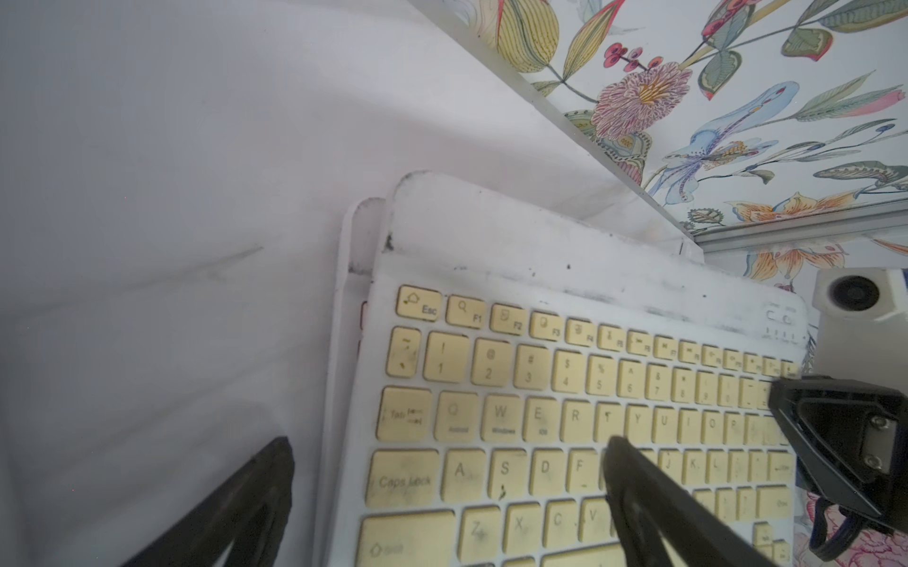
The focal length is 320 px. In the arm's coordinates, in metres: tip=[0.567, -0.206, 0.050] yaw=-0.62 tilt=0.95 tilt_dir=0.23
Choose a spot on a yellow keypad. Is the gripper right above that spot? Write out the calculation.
Yellow keypad: at (546, 325)
Where the gripper would land: (449, 455)
Error right in the image ≈ 0.035 m
Error up in the image ≈ 0.036 m
Image right, in the arm's axes = (cos(yaw), sin(yaw)) = (cos(-0.62), sin(-0.62)) = (0.814, -0.581)
Image up, in the arm's axes = (-sin(yaw), cos(yaw)) = (0.581, 0.814)
Move = error right × image right + error up × image up = 0.035 × (0.814, -0.581) + 0.036 × (0.581, 0.814) = (0.049, 0.009) m
New position = tip + move = (0.567, -0.206) + (0.049, 0.009) = (0.616, -0.197) m
Length of the move = √(0.049² + 0.009²) = 0.050 m
Lined up (within 0.02 m)? 0.050 ≥ 0.02, so no
